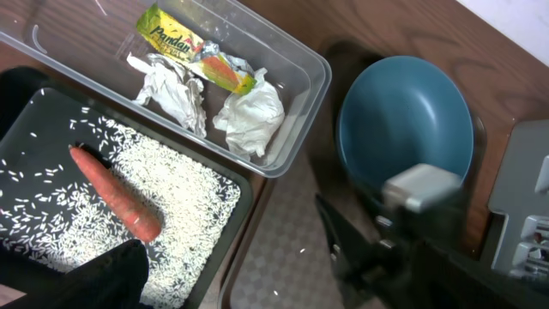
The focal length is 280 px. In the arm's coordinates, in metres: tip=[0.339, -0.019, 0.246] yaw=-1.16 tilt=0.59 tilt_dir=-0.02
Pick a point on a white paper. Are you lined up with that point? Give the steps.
White paper: at (172, 86)
Going straight down, the gripper lands at: (219, 196)
Error right in the image ≈ -0.055 m
Error up in the image ≈ 0.119 m
Image right, in the arm's axes = (cos(yaw), sin(yaw)) = (cos(-1.16), sin(-1.16)) = (0.399, -0.917)
Image up, in the arm's axes = (-sin(yaw), cos(yaw)) = (0.917, 0.399)
Move = error right · image right + error up · image up = -0.055 · (0.399, -0.917) + 0.119 · (0.917, 0.399) = (0.087, 0.098) m
Goal = tip + move = (0.339, -0.019) + (0.087, 0.098) = (0.426, 0.079) m
Distance to move = √(0.087² + 0.098²) = 0.131 m
Lined up (within 0.02 m)? 0.131 ≥ 0.02, so no
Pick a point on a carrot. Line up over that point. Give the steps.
Carrot: at (135, 217)
Going straight down, the gripper lands at: (219, 196)
Error right in the image ≈ -0.088 m
Error up in the image ≈ -0.020 m
Image right, in the arm's axes = (cos(yaw), sin(yaw)) = (cos(-1.16), sin(-1.16)) = (0.399, -0.917)
Image up, in the arm's axes = (-sin(yaw), cos(yaw)) = (0.917, 0.399)
Move = error right · image right + error up · image up = -0.088 · (0.399, -0.917) + (-0.020) · (0.917, 0.399) = (-0.053, 0.073) m
Goal = tip + move = (0.339, -0.019) + (-0.053, 0.073) = (0.286, 0.054) m
Distance to move = √((-0.053)² + 0.073²) = 0.090 m
Already lined up (within 0.02 m)? 0.090 ≥ 0.02, so no
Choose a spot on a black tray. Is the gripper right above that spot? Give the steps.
Black tray: at (26, 275)
Going straight down, the gripper lands at: (219, 196)
Error right in the image ≈ -0.189 m
Error up in the image ≈ -0.077 m
Image right, in the arm's axes = (cos(yaw), sin(yaw)) = (cos(-1.16), sin(-1.16)) = (0.399, -0.917)
Image up, in the arm's axes = (-sin(yaw), cos(yaw)) = (0.917, 0.399)
Move = error right · image right + error up · image up = -0.189 · (0.399, -0.917) + (-0.077) · (0.917, 0.399) = (-0.146, 0.143) m
Goal = tip + move = (0.339, -0.019) + (-0.146, 0.143) = (0.193, 0.124) m
Distance to move = √((-0.146)² + 0.143²) = 0.204 m
Lined up (within 0.02 m)? 0.204 ≥ 0.02, so no
